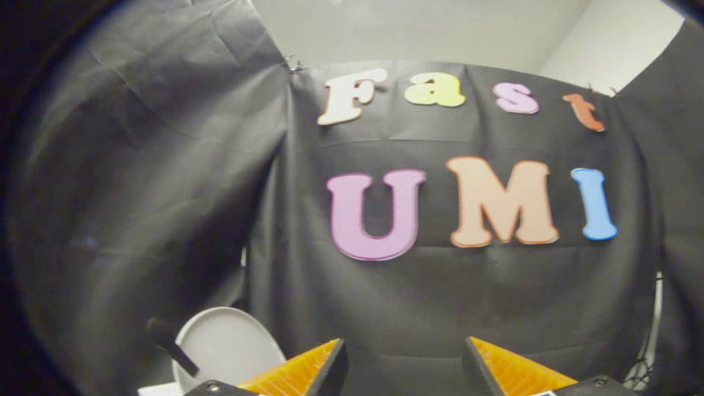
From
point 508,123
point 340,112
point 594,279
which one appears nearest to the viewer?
point 594,279

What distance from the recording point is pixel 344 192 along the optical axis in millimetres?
794

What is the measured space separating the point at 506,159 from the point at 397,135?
14.85 inches

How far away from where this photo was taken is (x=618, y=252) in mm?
467

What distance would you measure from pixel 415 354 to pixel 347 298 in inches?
9.73

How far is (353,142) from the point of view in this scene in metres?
0.879

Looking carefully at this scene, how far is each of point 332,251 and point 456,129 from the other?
61.6cm

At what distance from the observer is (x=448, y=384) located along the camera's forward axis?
0.451 meters

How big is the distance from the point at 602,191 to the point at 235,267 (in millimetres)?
1258

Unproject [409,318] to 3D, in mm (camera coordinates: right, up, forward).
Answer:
(134, -349, 571)

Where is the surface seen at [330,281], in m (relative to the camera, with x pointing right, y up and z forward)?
(-0.068, -0.257, 0.670)

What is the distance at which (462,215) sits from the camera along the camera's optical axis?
26.31 inches

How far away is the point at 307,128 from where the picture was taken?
3.152ft

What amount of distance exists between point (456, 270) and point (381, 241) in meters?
0.220

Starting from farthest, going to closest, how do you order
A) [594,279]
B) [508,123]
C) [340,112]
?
[340,112], [508,123], [594,279]

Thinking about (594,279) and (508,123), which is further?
(508,123)

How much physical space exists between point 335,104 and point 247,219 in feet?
1.973

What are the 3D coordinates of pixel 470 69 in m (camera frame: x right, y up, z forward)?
(0.510, 0.734, 0.989)

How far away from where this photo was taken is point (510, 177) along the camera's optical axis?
688 millimetres

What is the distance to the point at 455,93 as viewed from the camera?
90.0 cm

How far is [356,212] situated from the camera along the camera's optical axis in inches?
29.59

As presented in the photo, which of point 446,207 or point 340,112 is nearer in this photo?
point 446,207
